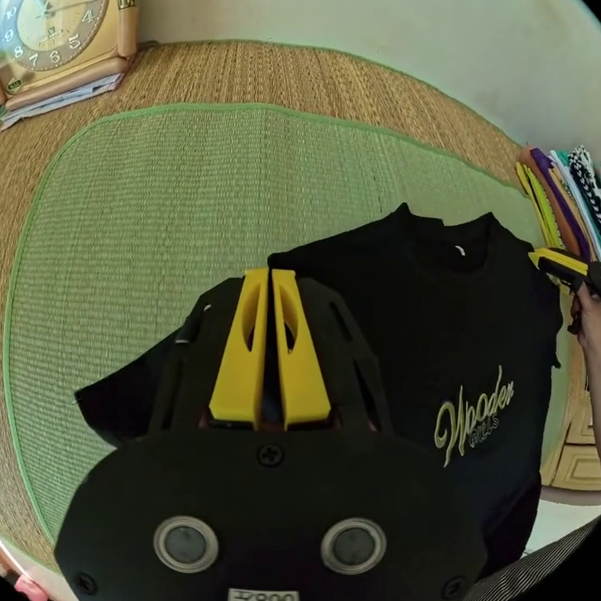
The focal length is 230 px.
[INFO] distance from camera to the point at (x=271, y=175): 23.9 centimetres
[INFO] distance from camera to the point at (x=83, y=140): 17.9 centimetres
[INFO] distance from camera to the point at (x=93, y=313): 17.4 centimetres
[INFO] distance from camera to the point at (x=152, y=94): 20.9 centimetres
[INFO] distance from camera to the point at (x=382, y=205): 27.3 centimetres
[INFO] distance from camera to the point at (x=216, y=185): 22.1 centimetres
